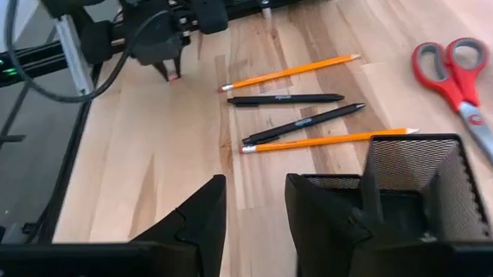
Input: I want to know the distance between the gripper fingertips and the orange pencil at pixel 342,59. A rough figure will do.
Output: 31 cm
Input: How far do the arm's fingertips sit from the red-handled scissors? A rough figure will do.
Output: 30 cm
